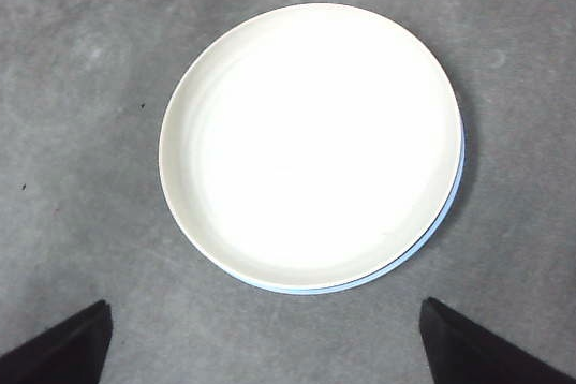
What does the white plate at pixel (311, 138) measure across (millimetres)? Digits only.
214
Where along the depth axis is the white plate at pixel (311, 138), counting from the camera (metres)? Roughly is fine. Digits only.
0.36
